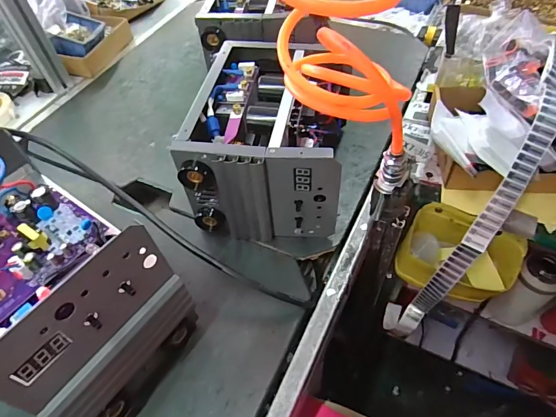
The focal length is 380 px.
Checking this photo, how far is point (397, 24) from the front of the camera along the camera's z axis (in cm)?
100.6

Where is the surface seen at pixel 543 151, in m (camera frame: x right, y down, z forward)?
(0.315, -0.067, 0.458)

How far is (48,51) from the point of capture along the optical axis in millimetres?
707

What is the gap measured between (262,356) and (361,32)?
36.38 inches

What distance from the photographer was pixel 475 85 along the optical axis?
60.7 centimetres

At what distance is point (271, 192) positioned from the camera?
451 millimetres

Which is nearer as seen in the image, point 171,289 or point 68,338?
point 68,338

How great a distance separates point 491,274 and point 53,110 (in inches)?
31.97

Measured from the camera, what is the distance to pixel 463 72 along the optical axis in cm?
62.8

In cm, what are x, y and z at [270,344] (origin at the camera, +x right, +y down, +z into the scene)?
(-0.8, 15.4, 43.5)

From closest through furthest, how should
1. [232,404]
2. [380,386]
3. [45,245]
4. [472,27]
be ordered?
[45,245] < [232,404] < [472,27] < [380,386]

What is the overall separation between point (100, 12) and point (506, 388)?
1.329 m

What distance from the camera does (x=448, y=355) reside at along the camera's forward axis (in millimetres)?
1021

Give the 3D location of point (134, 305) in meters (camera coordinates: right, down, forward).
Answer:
(-0.126, 0.085, 0.335)

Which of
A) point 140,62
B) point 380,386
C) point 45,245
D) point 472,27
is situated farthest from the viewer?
point 380,386

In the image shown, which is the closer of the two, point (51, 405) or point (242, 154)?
point (51, 405)

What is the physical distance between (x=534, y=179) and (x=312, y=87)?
0.384m

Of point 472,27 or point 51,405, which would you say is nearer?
point 51,405

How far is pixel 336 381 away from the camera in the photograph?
42.51 inches

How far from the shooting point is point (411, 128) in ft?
2.099

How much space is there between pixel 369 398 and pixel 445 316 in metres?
0.316

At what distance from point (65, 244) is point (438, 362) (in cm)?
105.4

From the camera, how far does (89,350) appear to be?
0.312 metres
